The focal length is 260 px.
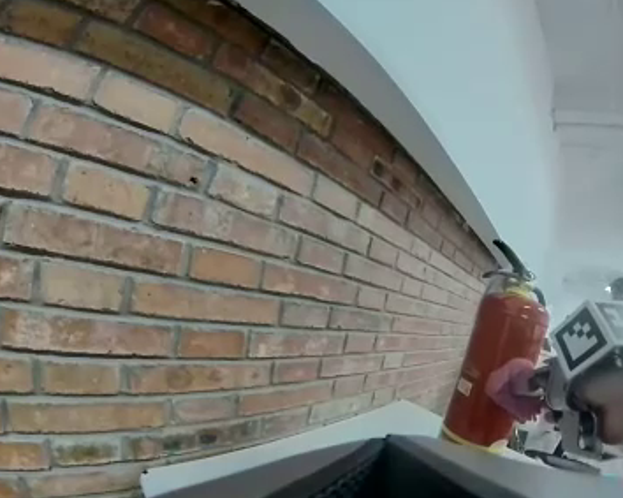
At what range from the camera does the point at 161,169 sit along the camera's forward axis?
352 millimetres

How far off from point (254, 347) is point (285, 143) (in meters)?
0.349

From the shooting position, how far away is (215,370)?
0.410m

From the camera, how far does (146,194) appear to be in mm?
344

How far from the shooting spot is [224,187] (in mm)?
406

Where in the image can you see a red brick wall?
[87, 205]

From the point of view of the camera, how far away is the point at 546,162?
1336 millimetres

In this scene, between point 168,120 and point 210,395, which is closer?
point 168,120

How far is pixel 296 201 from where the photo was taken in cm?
48.4

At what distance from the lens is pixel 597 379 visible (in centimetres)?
13.5

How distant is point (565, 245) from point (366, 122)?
3.426m

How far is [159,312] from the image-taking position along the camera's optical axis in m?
0.360

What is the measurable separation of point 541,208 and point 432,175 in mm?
1394

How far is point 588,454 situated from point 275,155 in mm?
583

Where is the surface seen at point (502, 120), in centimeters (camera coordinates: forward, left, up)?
(70.5, -58.0, 45.4)

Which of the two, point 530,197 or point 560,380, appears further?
point 530,197

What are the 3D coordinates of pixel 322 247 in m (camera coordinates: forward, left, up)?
(0.528, -0.022, 0.004)
